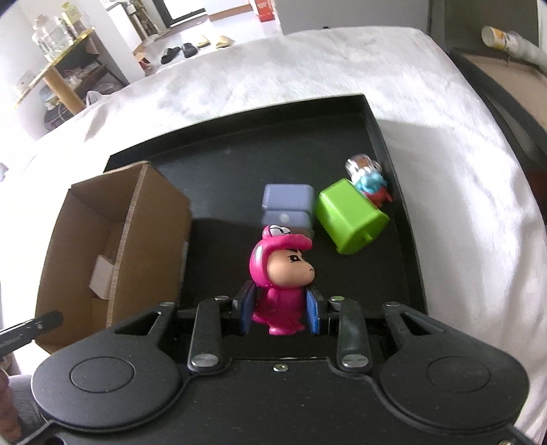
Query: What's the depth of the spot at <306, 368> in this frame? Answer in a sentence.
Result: By my estimate, the spot at <306, 368> is 55 mm from the camera.
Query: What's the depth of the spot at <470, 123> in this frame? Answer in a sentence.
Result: By my estimate, the spot at <470, 123> is 272 mm from the camera.
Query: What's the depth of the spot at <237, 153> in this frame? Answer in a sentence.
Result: By my estimate, the spot at <237, 153> is 333 mm from the camera.
